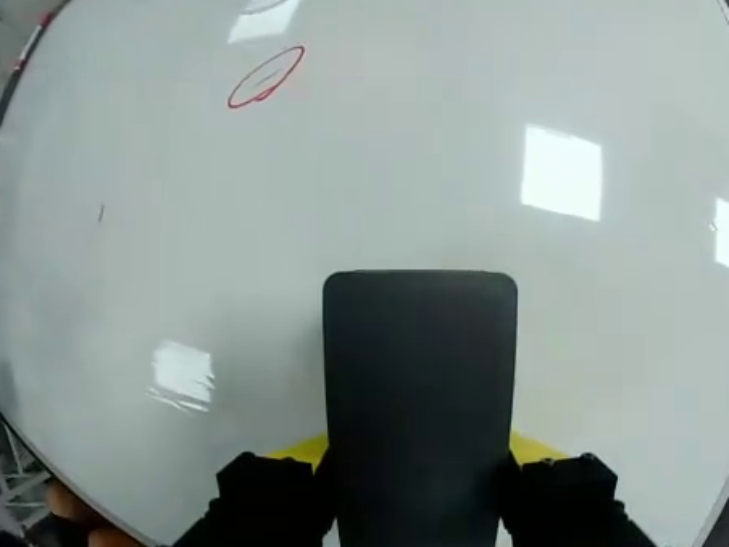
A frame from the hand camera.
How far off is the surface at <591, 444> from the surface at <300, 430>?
13.7 cm or so.
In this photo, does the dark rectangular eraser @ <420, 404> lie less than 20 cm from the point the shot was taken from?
Yes
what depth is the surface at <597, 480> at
Roughly 5.5 cm.
